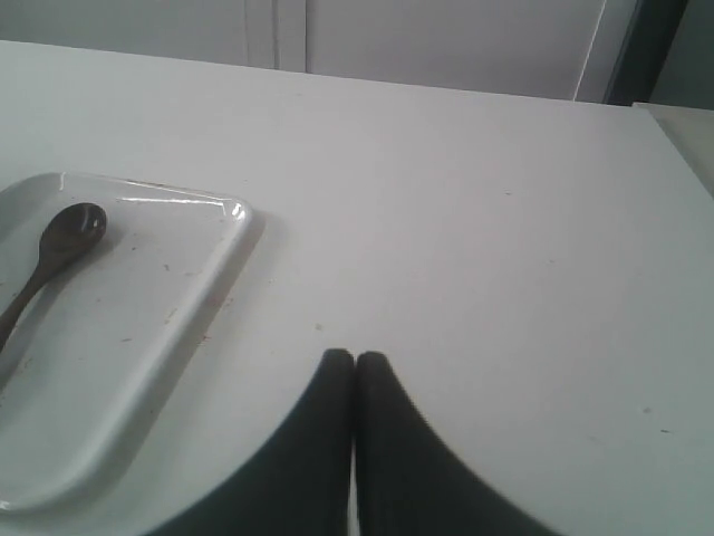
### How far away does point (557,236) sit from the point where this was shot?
16.2 inches

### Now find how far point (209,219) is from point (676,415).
13.2 inches

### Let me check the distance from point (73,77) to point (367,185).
15.8 inches

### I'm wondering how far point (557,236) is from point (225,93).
15.8 inches

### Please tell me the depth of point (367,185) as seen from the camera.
18.9 inches

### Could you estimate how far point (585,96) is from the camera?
29.8 inches

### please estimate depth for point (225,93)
24.6 inches

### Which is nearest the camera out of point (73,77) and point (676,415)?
point (676,415)

